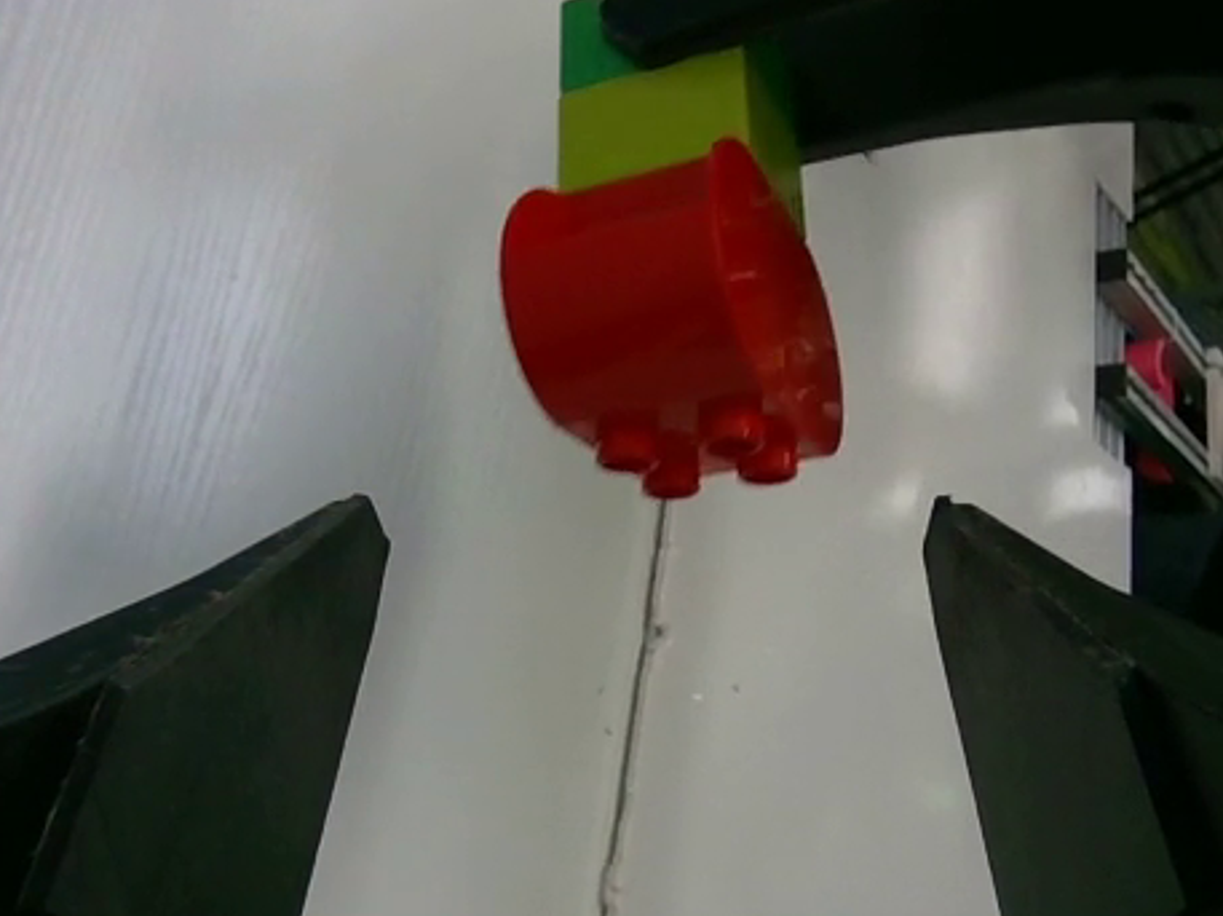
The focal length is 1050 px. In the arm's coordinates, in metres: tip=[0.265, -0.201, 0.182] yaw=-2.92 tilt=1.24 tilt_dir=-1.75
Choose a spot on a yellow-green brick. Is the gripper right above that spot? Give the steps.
Yellow-green brick: at (648, 119)
Going straight down, the gripper lands at: (139, 563)
Error right in the image: about 0.000 m
Error up in the image: about 0.063 m
Image right, in the arm's axes = (cos(yaw), sin(yaw)) = (cos(-2.92), sin(-2.92)) = (-0.976, -0.220)
Image up, in the arm's axes = (-sin(yaw), cos(yaw)) = (0.220, -0.976)
Move = error right * image right + error up * image up = 0.000 * (-0.976, -0.220) + 0.063 * (0.220, -0.976) = (0.014, -0.061) m
Goal = tip + move = (0.265, -0.201) + (0.014, -0.061) = (0.279, -0.262) m
Distance to move = sqrt(0.014^2 + (-0.061)^2) = 0.063 m
Lined up (within 0.02 m)? 0.063 >= 0.02, so no
